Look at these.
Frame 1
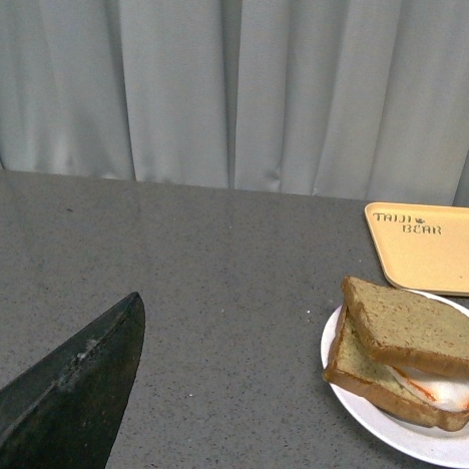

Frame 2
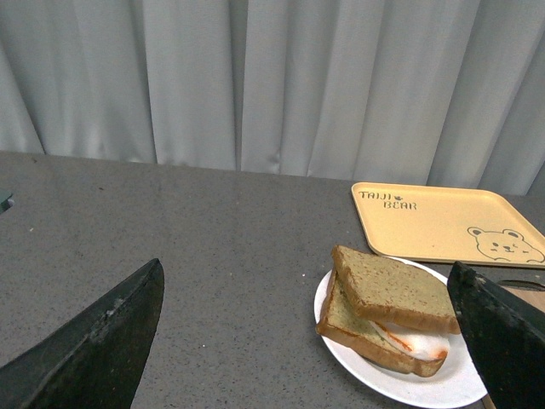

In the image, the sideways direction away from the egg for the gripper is left.
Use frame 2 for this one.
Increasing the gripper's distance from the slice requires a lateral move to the left.
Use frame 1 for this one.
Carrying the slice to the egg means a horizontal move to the right in the frame.
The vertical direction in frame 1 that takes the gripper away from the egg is up.
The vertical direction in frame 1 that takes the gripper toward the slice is down.
